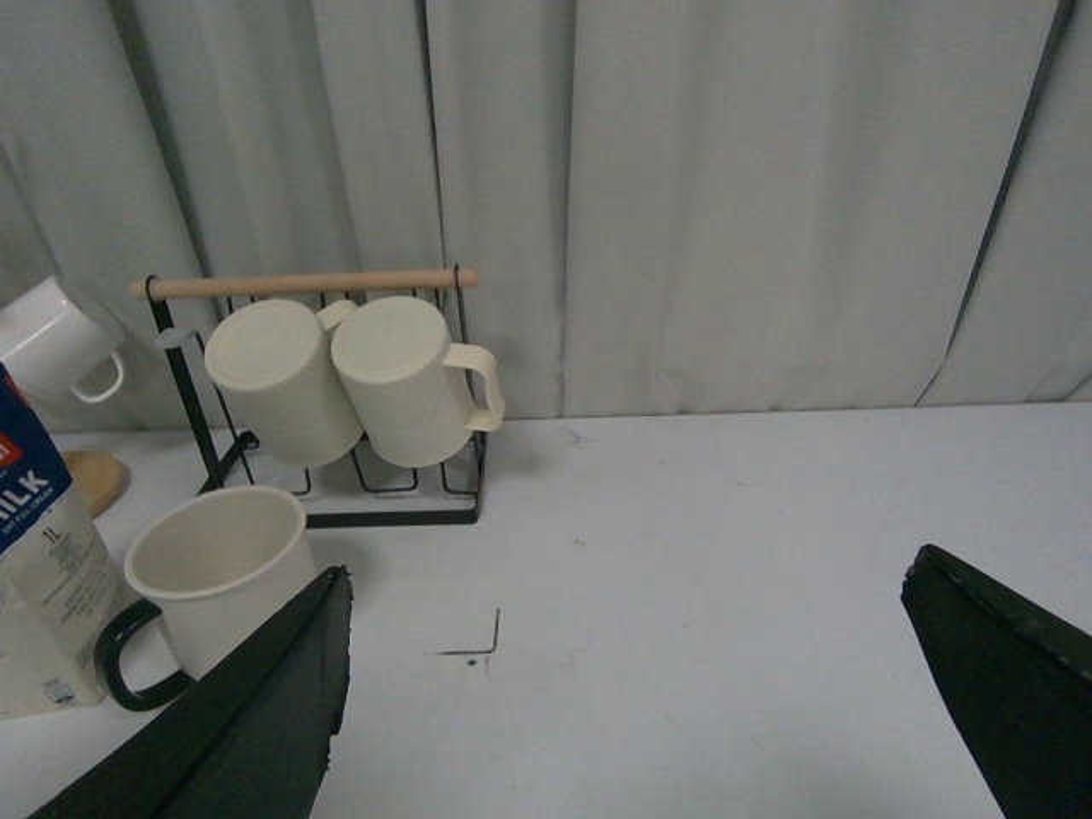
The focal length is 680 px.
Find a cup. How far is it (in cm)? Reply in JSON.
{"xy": [400, 362], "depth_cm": 42.2}
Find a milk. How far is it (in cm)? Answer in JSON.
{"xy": [62, 587], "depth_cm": 36.5}
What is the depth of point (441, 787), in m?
0.342
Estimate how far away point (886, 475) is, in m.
0.561
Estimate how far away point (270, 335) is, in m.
0.433
